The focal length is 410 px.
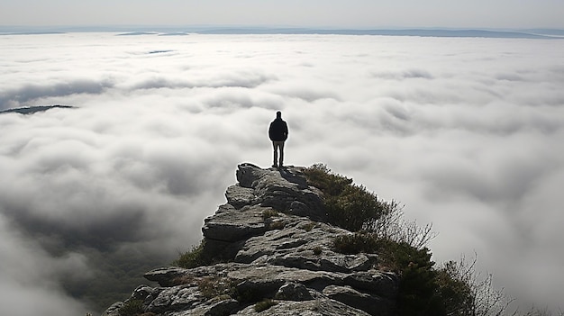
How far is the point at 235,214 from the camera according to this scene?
20453mm

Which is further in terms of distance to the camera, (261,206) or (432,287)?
(261,206)

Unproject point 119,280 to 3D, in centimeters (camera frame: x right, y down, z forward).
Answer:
(-2709, 2042, 6906)

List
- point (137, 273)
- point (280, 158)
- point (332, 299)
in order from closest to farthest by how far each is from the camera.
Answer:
point (332, 299), point (280, 158), point (137, 273)

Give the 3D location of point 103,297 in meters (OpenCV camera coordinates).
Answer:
(-27.33, 21.34, 63.34)

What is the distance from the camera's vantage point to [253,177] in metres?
26.2

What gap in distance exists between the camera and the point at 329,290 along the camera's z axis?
11430mm

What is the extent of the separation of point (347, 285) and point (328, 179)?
1431 cm

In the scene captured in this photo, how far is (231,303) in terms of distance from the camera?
11.5 m

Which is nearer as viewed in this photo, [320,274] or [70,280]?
[320,274]

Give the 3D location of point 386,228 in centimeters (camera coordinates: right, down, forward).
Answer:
(550, 368, 2173)

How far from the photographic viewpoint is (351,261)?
13.2 m

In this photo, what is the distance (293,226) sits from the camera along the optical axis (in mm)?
17578

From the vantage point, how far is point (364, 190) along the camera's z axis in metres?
23.5

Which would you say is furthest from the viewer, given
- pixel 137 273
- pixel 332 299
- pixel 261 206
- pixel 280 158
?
pixel 137 273

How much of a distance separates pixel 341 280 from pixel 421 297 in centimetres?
241

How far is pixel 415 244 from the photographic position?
21562mm

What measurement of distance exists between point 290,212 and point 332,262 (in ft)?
22.4

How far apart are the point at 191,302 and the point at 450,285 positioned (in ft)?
27.2

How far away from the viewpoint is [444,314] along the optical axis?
12.2 meters

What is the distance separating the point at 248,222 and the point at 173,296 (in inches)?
257

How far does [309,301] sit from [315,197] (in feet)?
39.1

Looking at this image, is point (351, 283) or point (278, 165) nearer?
point (351, 283)
